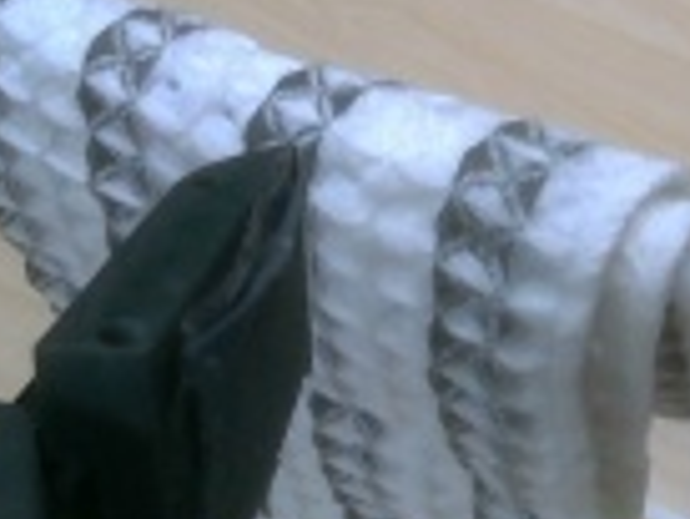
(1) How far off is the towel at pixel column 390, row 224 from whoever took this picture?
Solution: 15.7 centimeters
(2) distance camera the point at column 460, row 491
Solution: 21.0 centimeters
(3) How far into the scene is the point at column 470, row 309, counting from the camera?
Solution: 15.6 centimeters
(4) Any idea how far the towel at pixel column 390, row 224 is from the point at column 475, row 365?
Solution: 2.5 centimeters
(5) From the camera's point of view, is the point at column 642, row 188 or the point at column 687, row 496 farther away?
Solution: the point at column 687, row 496
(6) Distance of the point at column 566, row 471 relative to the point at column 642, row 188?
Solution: 5.3 centimeters
